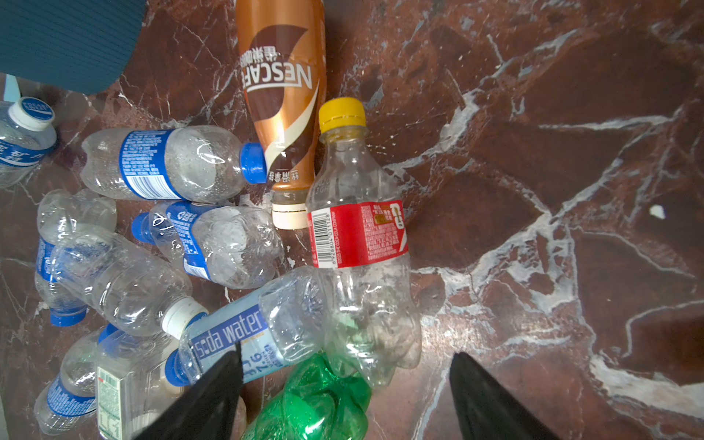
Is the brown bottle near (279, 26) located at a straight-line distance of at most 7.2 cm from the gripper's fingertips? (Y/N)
N.

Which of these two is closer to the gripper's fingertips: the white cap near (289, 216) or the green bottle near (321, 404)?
green bottle

